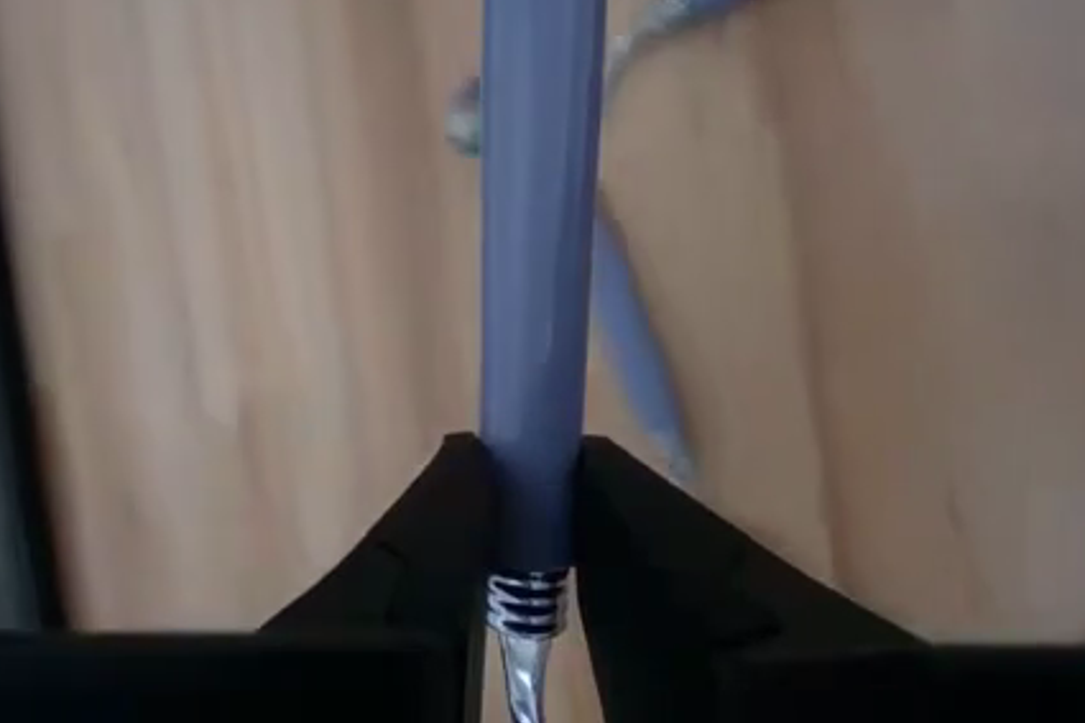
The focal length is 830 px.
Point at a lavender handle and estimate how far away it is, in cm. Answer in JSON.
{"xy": [539, 154], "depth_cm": 9.3}
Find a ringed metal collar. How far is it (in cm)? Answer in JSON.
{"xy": [529, 606], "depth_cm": 9.8}
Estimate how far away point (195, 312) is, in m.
0.36
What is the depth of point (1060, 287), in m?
0.20
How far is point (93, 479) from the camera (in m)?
0.41
